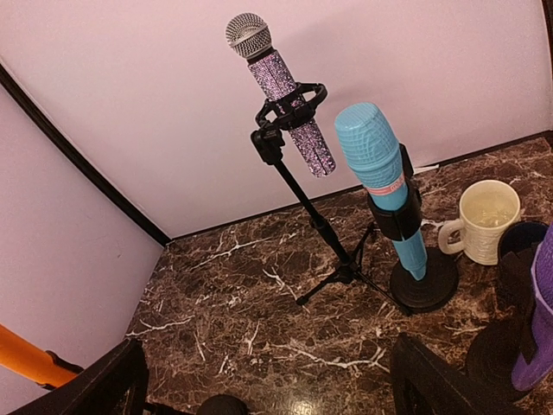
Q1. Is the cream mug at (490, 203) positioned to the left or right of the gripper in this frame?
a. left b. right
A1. b

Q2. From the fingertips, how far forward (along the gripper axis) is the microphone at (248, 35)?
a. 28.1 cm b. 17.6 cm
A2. a

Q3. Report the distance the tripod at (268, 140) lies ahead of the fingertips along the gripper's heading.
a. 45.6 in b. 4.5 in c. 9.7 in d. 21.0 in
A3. c

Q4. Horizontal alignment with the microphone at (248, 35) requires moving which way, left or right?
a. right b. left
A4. b

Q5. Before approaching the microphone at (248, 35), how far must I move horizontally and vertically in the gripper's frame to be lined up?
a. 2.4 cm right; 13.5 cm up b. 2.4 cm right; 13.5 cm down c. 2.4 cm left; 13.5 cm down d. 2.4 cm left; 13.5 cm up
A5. d

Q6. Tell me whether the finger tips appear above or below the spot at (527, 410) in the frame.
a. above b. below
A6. a

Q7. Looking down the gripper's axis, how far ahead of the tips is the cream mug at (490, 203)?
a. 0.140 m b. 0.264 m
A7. b

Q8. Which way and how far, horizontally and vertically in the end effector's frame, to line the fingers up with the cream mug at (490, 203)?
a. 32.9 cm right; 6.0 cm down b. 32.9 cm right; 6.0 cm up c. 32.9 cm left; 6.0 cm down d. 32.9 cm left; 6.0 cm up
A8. a

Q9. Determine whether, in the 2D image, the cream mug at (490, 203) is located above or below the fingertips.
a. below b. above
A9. b

